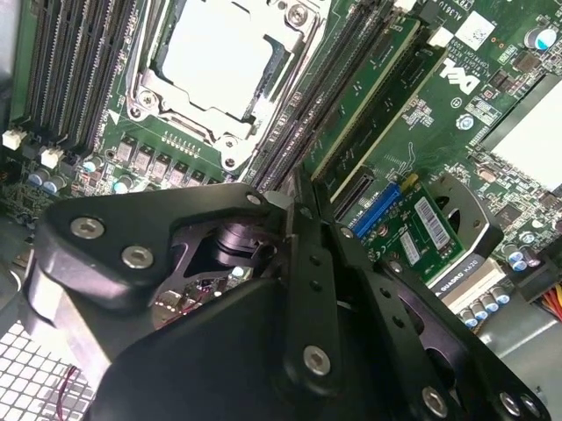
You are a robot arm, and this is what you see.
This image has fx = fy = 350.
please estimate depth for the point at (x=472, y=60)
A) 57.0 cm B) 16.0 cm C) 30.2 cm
B) 16.0 cm
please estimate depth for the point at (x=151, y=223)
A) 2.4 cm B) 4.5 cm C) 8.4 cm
C) 8.4 cm
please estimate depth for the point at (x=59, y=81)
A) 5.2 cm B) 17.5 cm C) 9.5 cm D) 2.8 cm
B) 17.5 cm
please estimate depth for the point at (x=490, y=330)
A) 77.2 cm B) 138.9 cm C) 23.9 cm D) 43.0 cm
C) 23.9 cm
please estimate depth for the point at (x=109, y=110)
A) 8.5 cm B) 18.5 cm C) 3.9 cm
B) 18.5 cm
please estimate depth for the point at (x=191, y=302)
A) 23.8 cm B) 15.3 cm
A) 23.8 cm
